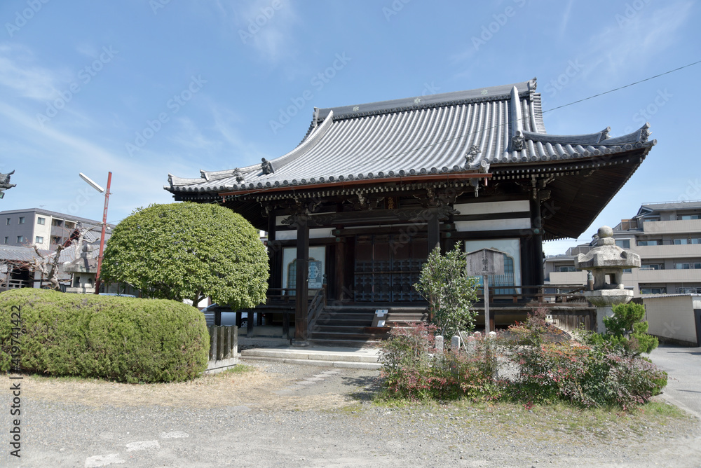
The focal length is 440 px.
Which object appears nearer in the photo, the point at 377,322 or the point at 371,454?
the point at 371,454

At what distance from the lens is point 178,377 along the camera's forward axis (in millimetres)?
7777

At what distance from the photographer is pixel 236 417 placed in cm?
594

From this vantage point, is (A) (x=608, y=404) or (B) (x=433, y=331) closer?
(A) (x=608, y=404)

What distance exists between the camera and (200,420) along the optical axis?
18.7ft

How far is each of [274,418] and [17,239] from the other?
189 ft

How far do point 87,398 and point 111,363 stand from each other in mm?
1034

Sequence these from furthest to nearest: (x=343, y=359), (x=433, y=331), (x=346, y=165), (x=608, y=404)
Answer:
(x=346, y=165) > (x=343, y=359) > (x=433, y=331) > (x=608, y=404)

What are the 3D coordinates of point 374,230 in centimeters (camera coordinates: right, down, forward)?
(83, -13, 1491)

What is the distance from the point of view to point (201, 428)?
17.6 feet

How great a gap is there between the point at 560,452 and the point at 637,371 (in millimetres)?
2278

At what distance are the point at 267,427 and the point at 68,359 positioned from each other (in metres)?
4.31

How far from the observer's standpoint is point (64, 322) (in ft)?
24.9

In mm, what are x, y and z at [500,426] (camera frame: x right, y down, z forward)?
(1910, 2445, 5539)

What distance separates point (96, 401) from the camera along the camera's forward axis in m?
6.34

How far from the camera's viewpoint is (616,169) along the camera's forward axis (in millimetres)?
10727

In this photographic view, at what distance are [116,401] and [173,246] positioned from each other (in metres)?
3.22

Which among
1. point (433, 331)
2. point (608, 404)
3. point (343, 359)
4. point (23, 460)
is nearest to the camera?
point (23, 460)

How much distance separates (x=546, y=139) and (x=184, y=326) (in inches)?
419

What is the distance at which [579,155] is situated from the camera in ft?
34.2

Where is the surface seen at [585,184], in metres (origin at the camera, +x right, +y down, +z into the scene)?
(6.66, -1.40, 12.34)

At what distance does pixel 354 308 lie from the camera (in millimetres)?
13656
